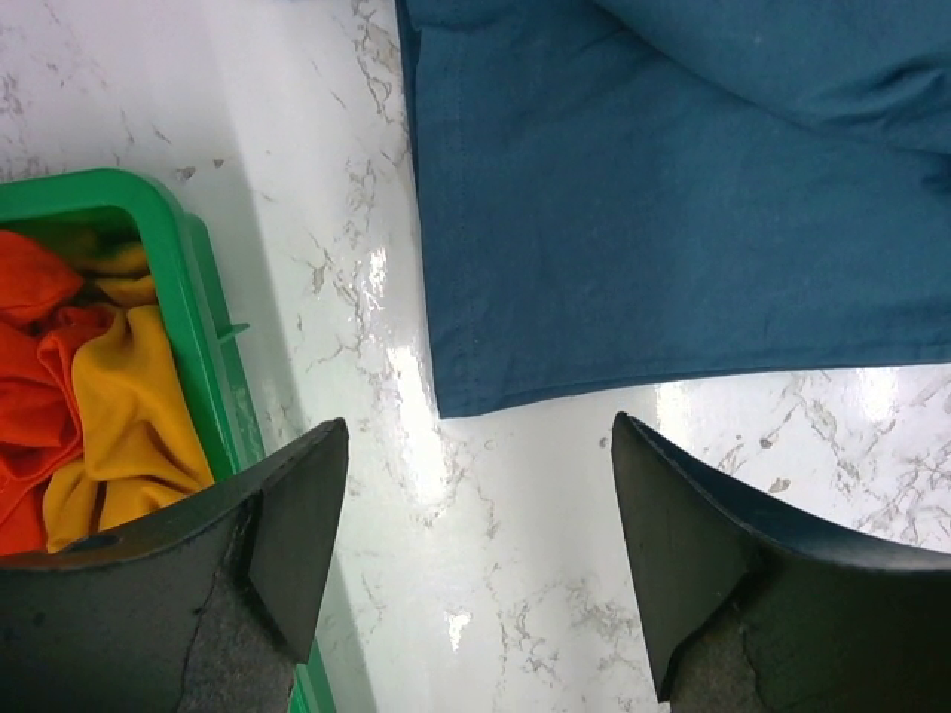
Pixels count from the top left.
lateral correction for the bright orange t-shirt at (x=39, y=342): left
the mustard yellow t-shirt at (x=135, y=401) fingertip range (cm): 12
fingertip distance (the green plastic bin at (x=186, y=327)) (cm): 11
the bright orange t-shirt at (x=39, y=342) along-axis distance ahead of gripper (cm): 5
